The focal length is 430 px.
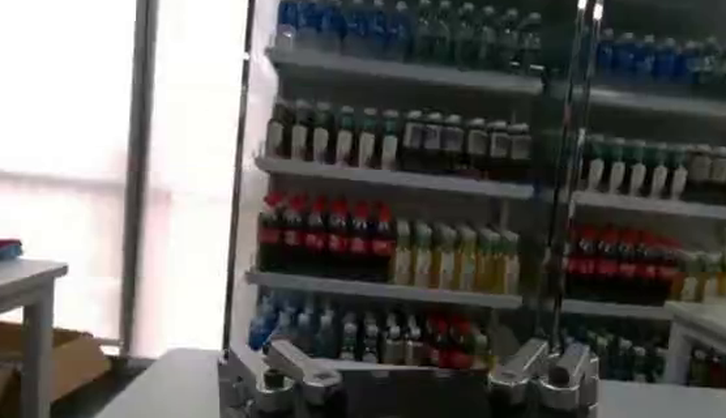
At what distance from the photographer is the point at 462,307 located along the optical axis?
1522mm

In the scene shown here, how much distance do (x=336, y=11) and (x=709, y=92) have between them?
131.3 cm

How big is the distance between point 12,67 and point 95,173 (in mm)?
566

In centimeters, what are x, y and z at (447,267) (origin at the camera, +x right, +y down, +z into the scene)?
(27.3, 18.8, 137.7)

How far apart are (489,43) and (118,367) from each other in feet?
6.856

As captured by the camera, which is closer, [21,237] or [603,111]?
[603,111]

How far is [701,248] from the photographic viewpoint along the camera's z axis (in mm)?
1728

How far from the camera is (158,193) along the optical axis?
1.983 meters

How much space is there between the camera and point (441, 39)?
141.3 cm

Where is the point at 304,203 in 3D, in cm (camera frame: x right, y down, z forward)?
(-19.6, -1.9, 147.5)

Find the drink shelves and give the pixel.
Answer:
(482, 201)

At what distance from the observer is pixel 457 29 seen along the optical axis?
4.637 feet

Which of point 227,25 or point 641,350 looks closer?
point 641,350

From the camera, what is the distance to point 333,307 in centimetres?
151.8

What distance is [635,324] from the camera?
1538 millimetres

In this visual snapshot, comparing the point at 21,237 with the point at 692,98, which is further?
the point at 21,237

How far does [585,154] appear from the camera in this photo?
4.682 ft

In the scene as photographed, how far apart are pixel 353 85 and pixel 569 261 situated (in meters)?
0.972
